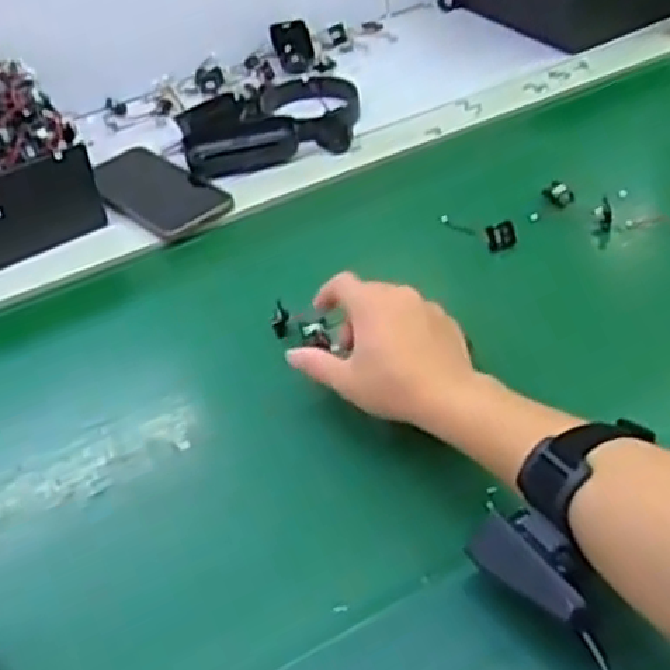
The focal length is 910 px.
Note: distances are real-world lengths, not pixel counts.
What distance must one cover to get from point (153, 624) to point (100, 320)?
337 mm

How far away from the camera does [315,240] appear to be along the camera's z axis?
81.7 centimetres

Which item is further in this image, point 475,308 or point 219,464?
point 475,308

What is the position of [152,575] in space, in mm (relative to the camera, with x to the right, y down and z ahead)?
(-116, 151, 590)

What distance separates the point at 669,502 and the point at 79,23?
756mm

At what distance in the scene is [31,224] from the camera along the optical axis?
736 mm

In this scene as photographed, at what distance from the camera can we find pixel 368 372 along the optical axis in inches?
22.31

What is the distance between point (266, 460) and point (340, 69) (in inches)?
21.85

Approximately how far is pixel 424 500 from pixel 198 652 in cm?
17.1

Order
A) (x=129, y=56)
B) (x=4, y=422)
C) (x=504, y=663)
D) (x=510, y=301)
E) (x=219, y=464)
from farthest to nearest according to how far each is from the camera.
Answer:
(x=129, y=56), (x=4, y=422), (x=510, y=301), (x=219, y=464), (x=504, y=663)

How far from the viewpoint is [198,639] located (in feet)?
1.930

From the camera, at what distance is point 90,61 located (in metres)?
0.937

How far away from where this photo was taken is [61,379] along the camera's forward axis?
2.748 ft

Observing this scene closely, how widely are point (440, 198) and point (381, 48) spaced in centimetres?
35.4

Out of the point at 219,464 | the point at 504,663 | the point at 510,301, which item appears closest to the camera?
the point at 504,663

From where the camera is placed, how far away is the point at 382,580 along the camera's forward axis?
0.581 meters

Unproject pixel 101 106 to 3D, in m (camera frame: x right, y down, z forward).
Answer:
(-0.252, -0.248, 0.970)

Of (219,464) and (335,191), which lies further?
(335,191)

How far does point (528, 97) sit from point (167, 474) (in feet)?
1.854

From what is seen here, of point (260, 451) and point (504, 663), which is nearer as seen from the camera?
point (504, 663)

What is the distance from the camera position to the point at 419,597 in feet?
1.568

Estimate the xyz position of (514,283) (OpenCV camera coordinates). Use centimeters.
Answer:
(14.6, -4.3, 74.1)

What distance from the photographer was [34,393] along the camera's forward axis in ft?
2.726
